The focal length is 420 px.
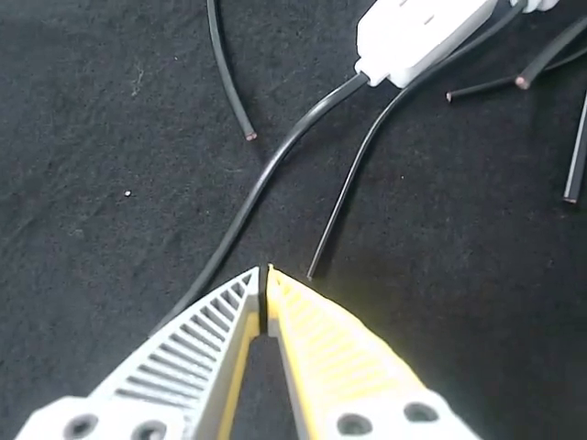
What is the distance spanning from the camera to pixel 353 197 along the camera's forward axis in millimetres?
155

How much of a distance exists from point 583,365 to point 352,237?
83 millimetres

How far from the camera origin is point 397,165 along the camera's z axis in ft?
0.51

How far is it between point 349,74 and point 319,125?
0.076 ft

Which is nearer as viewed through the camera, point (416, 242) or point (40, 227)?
point (416, 242)

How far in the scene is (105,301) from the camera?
0.540ft

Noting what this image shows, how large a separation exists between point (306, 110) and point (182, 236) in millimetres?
69

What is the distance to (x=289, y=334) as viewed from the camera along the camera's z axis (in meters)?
0.10

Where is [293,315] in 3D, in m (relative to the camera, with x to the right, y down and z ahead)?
(0.003, 0.026, 0.107)

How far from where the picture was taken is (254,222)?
16.0 centimetres

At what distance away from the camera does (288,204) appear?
158 millimetres

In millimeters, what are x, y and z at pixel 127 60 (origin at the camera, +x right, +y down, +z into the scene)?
(-67, -66, 182)

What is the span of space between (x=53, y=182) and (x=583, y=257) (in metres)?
0.20

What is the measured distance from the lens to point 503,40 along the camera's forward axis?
15.5cm

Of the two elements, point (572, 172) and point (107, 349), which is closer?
point (572, 172)

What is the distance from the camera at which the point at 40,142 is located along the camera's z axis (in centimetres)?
18.2

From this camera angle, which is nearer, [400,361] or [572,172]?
[400,361]
